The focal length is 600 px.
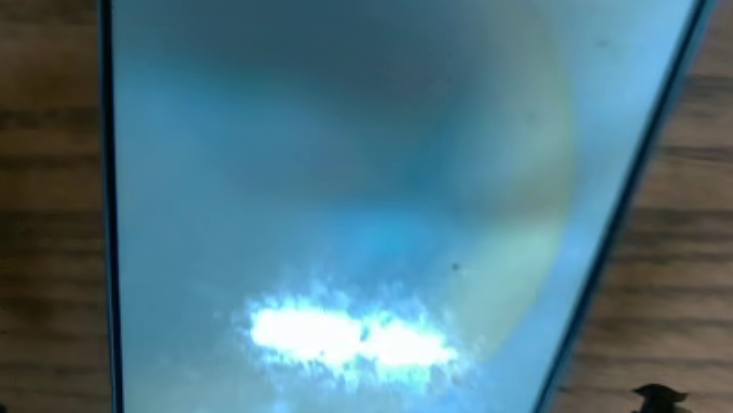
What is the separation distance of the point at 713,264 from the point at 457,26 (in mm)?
61

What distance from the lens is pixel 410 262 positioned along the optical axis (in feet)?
0.32

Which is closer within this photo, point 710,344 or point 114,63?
point 114,63

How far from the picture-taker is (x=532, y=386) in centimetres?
11.1

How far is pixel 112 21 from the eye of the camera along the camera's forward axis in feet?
0.26

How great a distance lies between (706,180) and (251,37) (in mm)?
72

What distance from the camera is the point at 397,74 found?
0.08 meters

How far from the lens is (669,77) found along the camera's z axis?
0.09 m

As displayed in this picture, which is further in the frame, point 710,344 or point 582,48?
point 710,344

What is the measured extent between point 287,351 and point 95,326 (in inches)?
1.41

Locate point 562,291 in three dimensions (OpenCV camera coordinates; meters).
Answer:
(0.032, 0.014, 0.102)

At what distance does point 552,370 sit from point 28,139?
0.10 metres

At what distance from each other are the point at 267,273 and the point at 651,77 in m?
0.06

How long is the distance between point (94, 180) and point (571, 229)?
0.08 meters

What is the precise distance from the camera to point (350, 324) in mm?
101

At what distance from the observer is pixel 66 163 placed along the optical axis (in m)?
0.09

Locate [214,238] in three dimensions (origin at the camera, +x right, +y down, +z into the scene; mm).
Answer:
(-24, 5, 93)

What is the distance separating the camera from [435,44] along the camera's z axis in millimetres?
82

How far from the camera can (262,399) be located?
4.18 inches

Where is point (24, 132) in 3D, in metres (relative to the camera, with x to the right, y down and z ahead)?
(-0.053, -0.012, 0.087)
